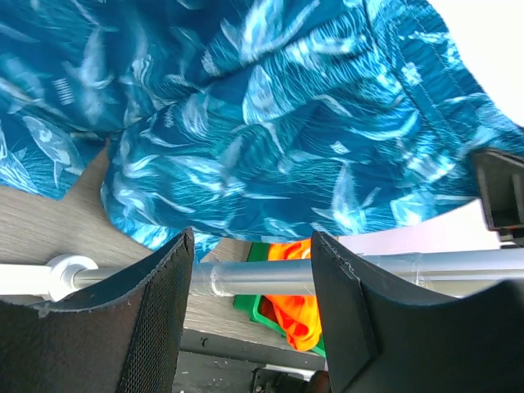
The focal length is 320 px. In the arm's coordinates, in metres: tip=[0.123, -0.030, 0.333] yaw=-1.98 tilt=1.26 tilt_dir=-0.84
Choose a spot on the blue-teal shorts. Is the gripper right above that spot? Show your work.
Blue-teal shorts: pixel (269, 123)
Where the gripper would land: (13, 246)
Offset right in the image: about 0.068 m
Offset up in the image: about 0.088 m
Image right, in the arm's axes = (cos(yaw), sin(yaw)) = (cos(-1.98), sin(-1.98)) = (-0.398, -0.917)
Image up, in the arm's axes = (-sin(yaw), cos(yaw)) = (0.917, -0.398)
Move = offset right * image right + offset up * image up = 0.068 * (-0.398, -0.917) + 0.088 * (0.917, -0.398) = (0.054, -0.097) m
Goal = tip + move = (0.123, -0.030) + (0.054, -0.097) = (0.177, -0.127) m
Length of the move = sqrt(0.054^2 + (-0.097)^2) = 0.111 m
Lined up (within 0.02 m)? 0.111 >= 0.02, so no
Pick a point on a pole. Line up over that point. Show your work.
Pole: pixel (246, 277)
Where the gripper would land: (13, 246)
Offset right in the image: about 0.049 m
Offset up in the image: about -0.023 m
Image right, in the arm's axes = (cos(yaw), sin(yaw)) = (cos(-1.98), sin(-1.98)) = (-0.398, -0.917)
Image up, in the arm's axes = (-sin(yaw), cos(yaw)) = (0.917, -0.398)
Move = offset right * image right + offset up * image up = 0.049 * (-0.398, -0.917) + (-0.023) * (0.917, -0.398) = (-0.041, -0.036) m
Goal = tip + move = (0.123, -0.030) + (-0.041, -0.036) = (0.082, -0.066) m
Length of the move = sqrt((-0.041)^2 + (-0.036)^2) = 0.055 m
Lined up before moving (within 0.02 m)? 0.055 >= 0.02, so no
